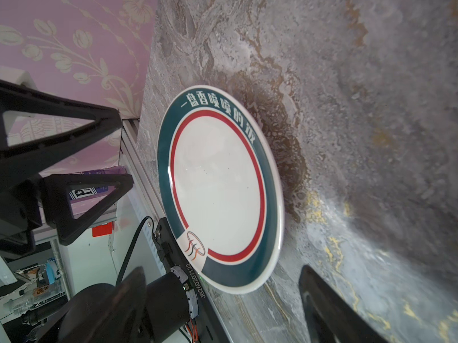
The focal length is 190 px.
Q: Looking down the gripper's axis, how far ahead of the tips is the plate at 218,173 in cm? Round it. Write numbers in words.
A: ten centimetres
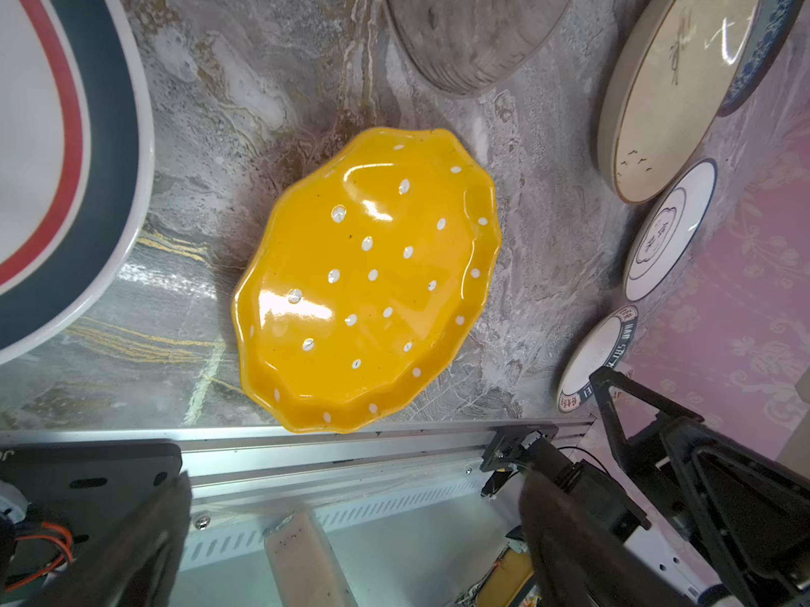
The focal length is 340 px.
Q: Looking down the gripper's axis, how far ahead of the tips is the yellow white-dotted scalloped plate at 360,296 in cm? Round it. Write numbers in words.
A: fourteen centimetres
